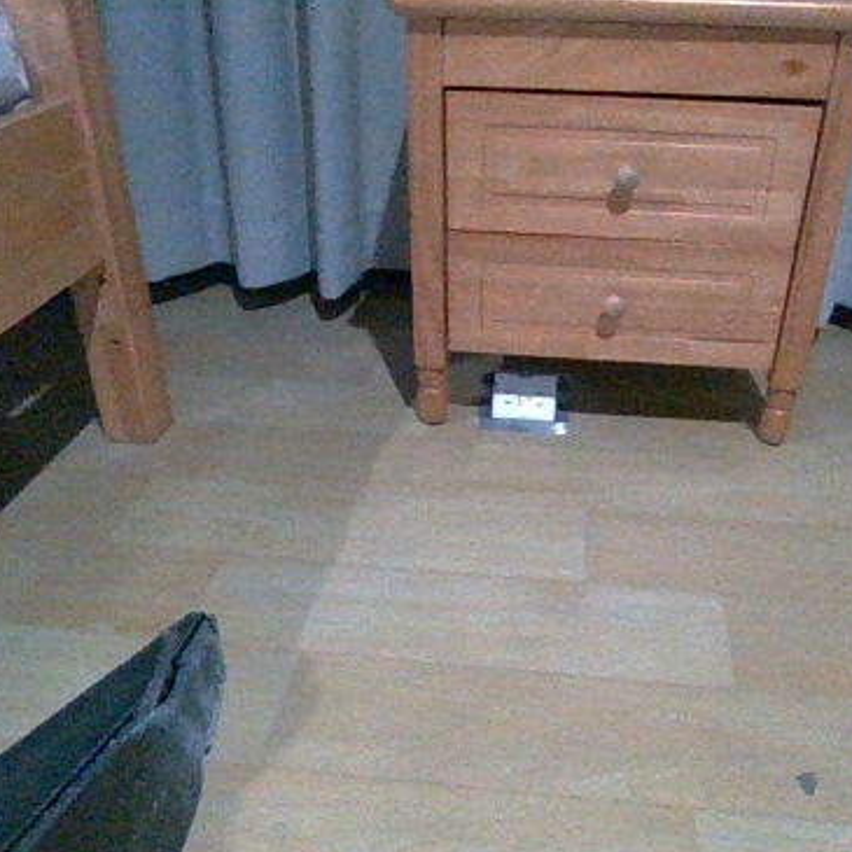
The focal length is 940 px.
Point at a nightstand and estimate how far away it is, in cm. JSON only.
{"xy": [633, 136], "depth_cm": 91.5}
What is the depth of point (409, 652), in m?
0.825
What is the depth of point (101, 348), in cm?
101.2
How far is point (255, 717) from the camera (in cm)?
75.8
